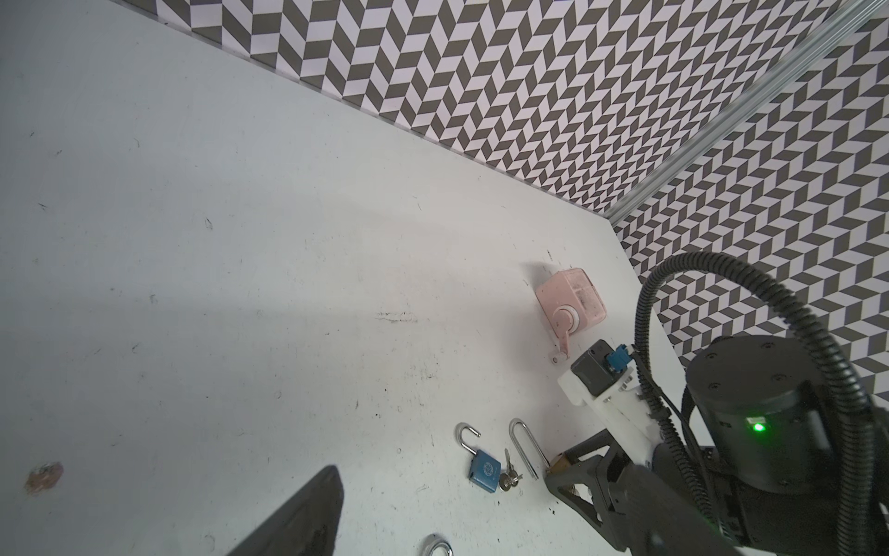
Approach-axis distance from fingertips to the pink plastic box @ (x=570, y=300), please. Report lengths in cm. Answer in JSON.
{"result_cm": 30.0}

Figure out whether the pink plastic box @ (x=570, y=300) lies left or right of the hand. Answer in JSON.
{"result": "right"}

